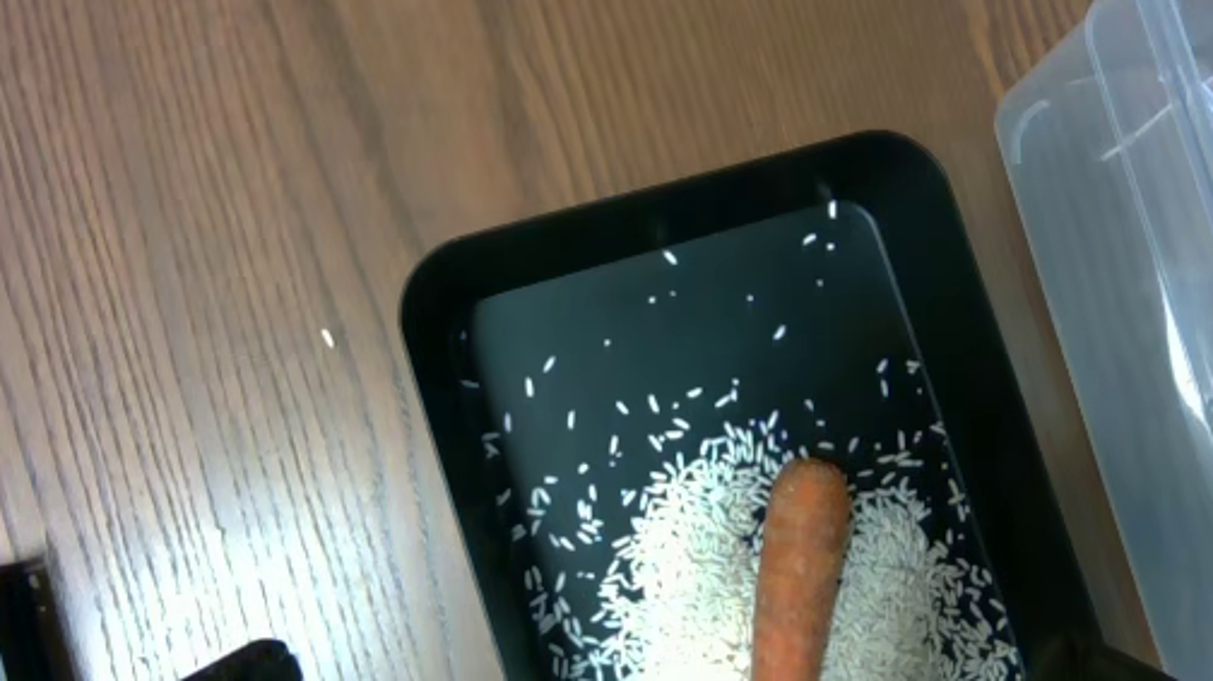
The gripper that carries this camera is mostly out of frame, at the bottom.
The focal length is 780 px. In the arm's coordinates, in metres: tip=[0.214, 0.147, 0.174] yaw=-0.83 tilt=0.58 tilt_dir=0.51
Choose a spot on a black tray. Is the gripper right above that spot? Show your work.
Black tray: pixel (537, 289)
Where the gripper would land: (578, 555)
Error right in the image ~ -0.018 m
Error up in the image ~ 0.093 m
Image right, in the arm's axes = (cos(yaw), sin(yaw)) = (cos(-0.83), sin(-0.83)) = (0.675, -0.738)
Image up, in the arm's axes = (-sin(yaw), cos(yaw)) = (0.738, 0.675)
Move = error right * image right + error up * image up = -0.018 * (0.675, -0.738) + 0.093 * (0.738, 0.675) = (0.056, 0.076) m
Goal = tip + move = (0.214, 0.147) + (0.056, 0.076) = (0.270, 0.223) m
Length of the move = sqrt(0.056**2 + 0.076**2) = 0.094 m
Lined up (within 0.02 m)? 0.094 >= 0.02, so no
